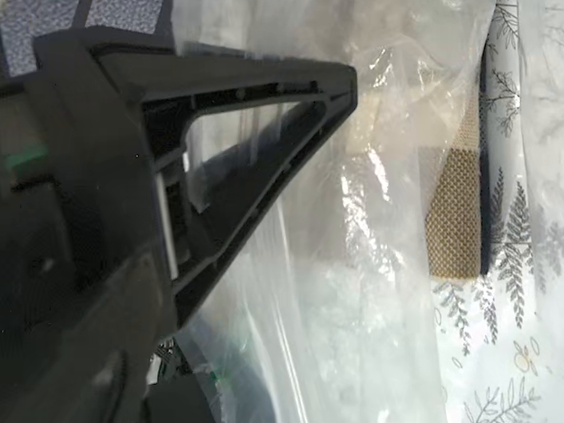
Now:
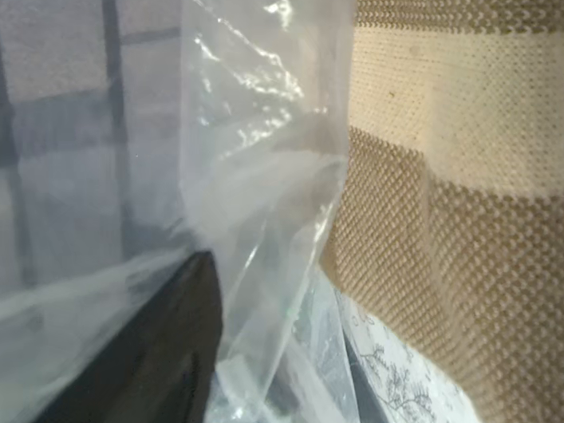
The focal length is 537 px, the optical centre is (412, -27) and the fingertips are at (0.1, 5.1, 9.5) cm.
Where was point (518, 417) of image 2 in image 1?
[449, 249]
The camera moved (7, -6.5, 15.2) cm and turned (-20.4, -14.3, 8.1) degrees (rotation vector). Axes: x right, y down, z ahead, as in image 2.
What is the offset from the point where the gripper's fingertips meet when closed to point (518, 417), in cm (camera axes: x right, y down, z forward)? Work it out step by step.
In image 1: (449, 249)
Lens distortion: small
With the camera's turn undone = (449, 249) rotated by (20.4, 14.3, -8.1) degrees = (603, 29)
Disparity in y = 29 - 417 = -388 px
Pixels from centre = 29 - (-27) = 56 px
Depth = (focal length · move down - pixels from centre · move ahead) / disparity = (537 · (-6.5) - 56 · 15.2) / (-388) = (-3490.5 - 851.2) / (-388) = -4341.7 / (-388) = 11.2 cm
Right of the camera ≈ 2.2 cm
Down from the camera ≈ 8.7 cm
From the fingertips = (right, down, depth) - fingertips = (2.2, 8.7, 11.2) - (0.1, 5.1, 9.5) = (2.1, 3.6, 1.7) cm
Between the fingers? no
